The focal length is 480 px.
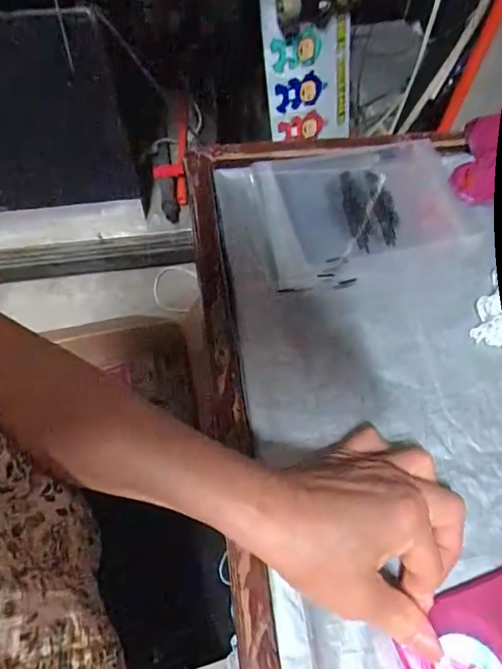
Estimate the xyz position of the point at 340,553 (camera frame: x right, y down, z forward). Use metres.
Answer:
(0.044, 0.108, 0.238)

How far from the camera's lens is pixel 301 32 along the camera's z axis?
98.8 cm

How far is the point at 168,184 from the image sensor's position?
1234mm

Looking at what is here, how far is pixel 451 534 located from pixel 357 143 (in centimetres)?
37.1

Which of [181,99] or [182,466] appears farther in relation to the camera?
[181,99]

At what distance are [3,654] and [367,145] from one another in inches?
19.11

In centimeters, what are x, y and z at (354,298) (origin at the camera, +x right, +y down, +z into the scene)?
(8.7, -3.0, 40.4)

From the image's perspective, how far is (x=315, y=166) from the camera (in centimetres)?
46.6

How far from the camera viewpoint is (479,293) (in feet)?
1.33

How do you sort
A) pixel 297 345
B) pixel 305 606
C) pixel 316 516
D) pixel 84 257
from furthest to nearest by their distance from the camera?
pixel 84 257, pixel 297 345, pixel 305 606, pixel 316 516

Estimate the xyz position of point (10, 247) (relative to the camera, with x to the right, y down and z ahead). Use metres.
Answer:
(-0.586, -0.212, 1.168)

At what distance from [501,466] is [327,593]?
17.1 cm

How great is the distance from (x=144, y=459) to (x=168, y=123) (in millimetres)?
1223

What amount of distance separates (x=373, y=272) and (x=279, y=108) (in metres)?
0.79

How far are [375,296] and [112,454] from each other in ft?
0.83

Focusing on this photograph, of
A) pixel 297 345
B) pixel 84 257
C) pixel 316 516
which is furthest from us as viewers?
pixel 84 257

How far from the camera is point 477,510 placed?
0.32 meters

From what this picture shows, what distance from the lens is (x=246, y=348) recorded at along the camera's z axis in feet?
1.20

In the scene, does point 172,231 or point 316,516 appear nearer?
point 316,516

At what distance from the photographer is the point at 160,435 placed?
26.2 cm

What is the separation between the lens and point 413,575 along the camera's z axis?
0.28 metres

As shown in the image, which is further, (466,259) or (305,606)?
(466,259)

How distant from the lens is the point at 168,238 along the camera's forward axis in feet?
3.98
